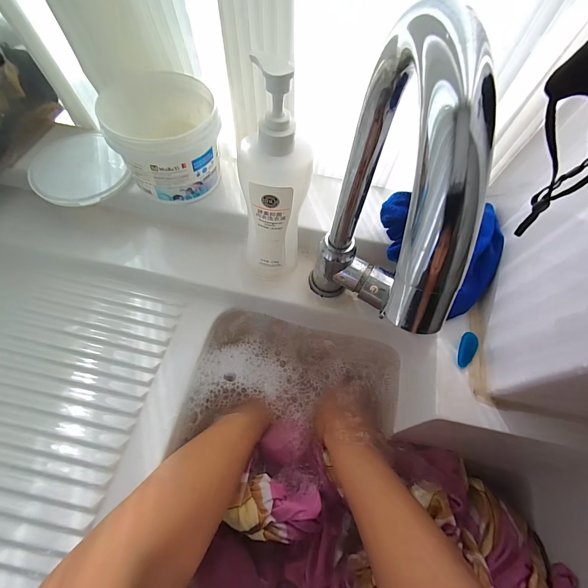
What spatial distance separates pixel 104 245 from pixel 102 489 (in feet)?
0.975

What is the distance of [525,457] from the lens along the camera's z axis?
410 mm

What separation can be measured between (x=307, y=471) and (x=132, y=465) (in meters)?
0.191

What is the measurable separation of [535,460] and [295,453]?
30.2 cm

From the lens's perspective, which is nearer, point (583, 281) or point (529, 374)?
point (583, 281)

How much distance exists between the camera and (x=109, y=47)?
1.102 ft

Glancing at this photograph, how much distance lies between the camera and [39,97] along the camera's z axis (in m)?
0.425

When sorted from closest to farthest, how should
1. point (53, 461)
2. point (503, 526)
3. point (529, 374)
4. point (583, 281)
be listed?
1. point (583, 281)
2. point (529, 374)
3. point (53, 461)
4. point (503, 526)

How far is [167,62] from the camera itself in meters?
0.363

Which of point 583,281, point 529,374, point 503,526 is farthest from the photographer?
point 503,526

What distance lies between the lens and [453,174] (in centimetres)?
10.0

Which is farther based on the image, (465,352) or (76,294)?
(76,294)

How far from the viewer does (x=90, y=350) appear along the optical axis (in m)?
0.354

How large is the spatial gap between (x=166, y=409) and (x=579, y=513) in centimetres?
46.0

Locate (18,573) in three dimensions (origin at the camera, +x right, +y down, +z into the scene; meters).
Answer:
(-0.226, 0.230, 0.263)

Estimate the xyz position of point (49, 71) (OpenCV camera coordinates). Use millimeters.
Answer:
(-295, -269, 385)

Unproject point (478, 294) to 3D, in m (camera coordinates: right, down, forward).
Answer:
(0.200, 0.001, 0.346)

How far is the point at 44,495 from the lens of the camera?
287 mm

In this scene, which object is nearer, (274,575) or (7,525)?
(7,525)

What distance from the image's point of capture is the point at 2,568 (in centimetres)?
26.2

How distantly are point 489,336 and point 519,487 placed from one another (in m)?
0.233

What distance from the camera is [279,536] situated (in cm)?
33.5

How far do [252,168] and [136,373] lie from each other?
0.816 feet
